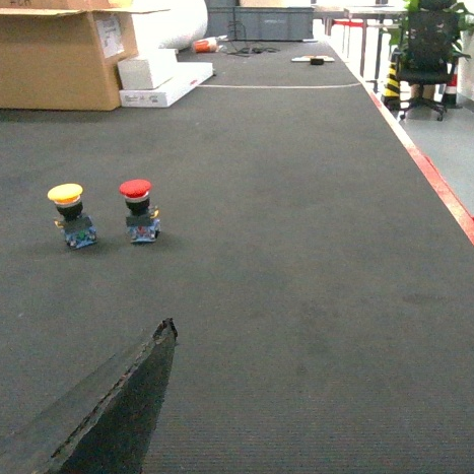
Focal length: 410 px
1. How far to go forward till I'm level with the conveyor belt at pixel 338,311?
26.1 centimeters.
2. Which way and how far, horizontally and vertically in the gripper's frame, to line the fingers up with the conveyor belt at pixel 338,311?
Right: 2.8 centimeters / down: 21.4 centimeters.
